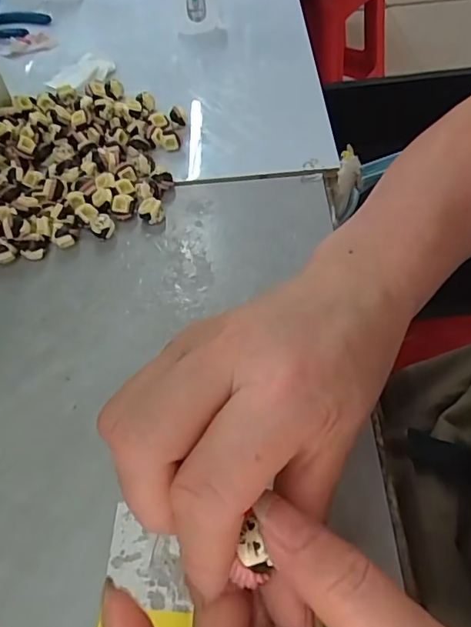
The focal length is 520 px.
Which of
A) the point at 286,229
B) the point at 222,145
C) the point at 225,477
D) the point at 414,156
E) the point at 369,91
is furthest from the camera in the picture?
the point at 369,91

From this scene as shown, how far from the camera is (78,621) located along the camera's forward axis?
22.4 cm

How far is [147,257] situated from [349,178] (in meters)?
0.154

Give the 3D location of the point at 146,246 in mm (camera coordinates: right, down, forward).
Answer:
(-59, -45, 344)

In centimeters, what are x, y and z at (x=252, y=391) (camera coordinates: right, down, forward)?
(0.5, 2.3, 15.4)

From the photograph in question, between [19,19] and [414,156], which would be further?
[19,19]

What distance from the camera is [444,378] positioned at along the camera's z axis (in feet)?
1.339

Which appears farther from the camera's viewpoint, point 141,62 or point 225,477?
point 141,62

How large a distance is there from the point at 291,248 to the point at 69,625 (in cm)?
22.8

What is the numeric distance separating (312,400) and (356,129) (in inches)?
32.16

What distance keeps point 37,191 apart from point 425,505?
0.329 m

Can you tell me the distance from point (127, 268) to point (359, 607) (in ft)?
0.779

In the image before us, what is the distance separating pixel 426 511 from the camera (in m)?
0.318

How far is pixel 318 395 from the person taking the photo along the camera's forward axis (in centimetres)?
15.7

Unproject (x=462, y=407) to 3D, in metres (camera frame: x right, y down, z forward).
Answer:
(0.164, 0.067, 0.375)

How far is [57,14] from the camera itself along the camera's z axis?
1.886 ft

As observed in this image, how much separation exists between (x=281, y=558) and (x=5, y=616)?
13.9 centimetres

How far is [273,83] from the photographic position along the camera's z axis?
44.2cm

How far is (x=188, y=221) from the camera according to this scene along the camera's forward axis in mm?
354

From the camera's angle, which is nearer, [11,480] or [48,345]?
[11,480]

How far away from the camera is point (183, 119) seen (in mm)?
414

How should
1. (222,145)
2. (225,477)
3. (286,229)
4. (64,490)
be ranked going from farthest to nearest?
(222,145) → (286,229) → (64,490) → (225,477)

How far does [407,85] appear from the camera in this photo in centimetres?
81.4
